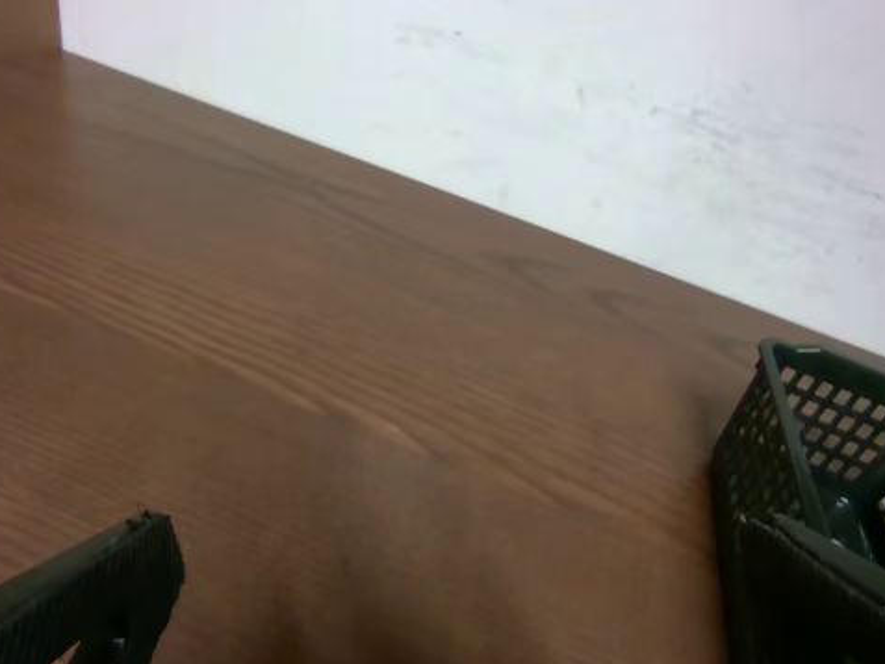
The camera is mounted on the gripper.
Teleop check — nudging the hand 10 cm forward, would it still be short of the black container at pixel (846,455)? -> Yes.
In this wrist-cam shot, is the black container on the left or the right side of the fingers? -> The black container? right.
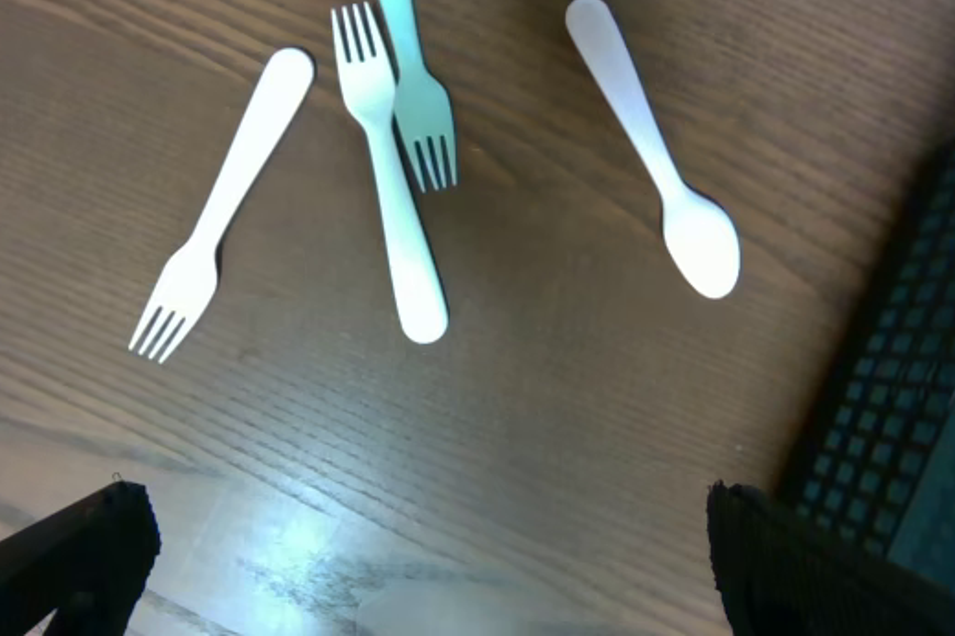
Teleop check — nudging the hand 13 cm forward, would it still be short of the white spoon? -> Yes.
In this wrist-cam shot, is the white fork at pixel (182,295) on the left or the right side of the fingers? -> The white fork at pixel (182,295)? left.
